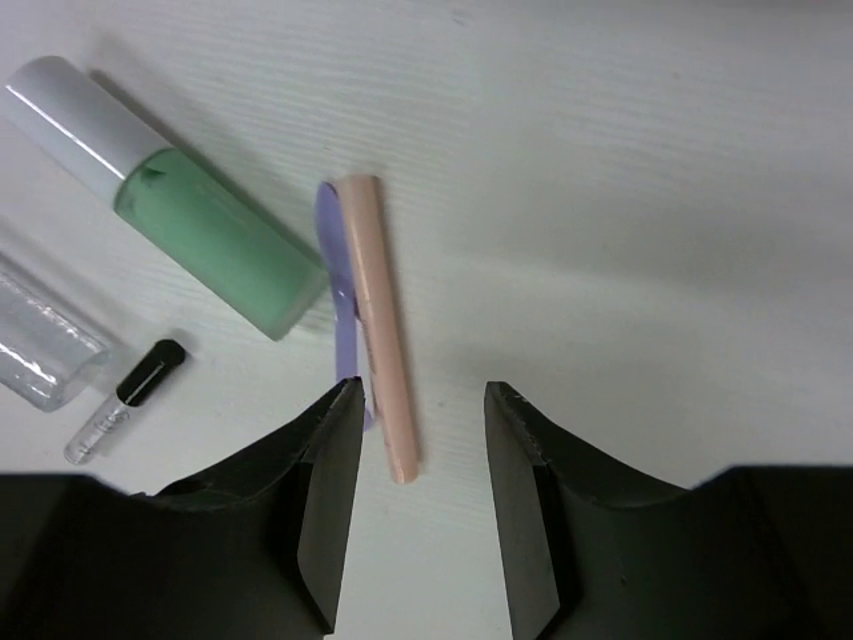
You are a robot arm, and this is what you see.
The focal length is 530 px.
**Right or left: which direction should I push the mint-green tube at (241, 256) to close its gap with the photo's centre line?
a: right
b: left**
a: right

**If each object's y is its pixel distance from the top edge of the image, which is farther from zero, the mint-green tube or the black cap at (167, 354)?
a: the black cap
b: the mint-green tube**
a: the black cap

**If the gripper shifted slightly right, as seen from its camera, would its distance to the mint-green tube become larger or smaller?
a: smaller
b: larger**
b: larger

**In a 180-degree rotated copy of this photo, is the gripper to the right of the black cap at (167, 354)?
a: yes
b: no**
b: no

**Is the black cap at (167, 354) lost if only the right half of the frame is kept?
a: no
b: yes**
b: yes

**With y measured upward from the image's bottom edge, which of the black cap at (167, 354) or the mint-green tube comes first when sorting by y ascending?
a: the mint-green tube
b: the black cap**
b: the black cap

